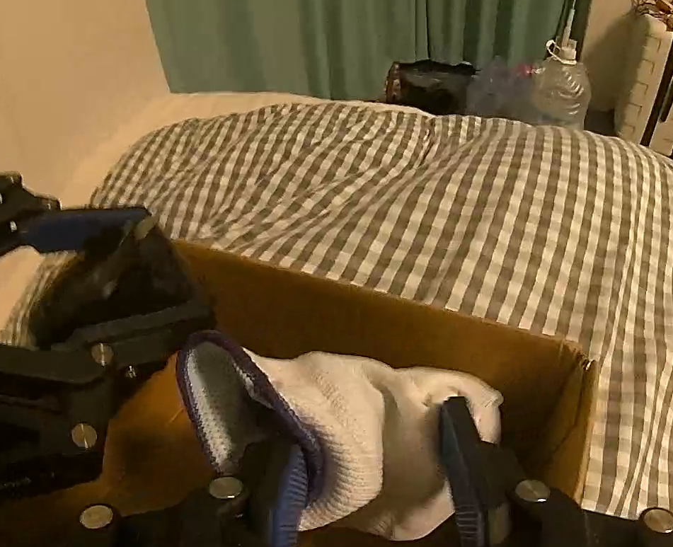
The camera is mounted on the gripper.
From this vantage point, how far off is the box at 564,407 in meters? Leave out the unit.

0.145

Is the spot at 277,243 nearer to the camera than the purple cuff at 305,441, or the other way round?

purple cuff at 305,441

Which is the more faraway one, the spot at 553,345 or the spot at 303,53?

spot at 303,53

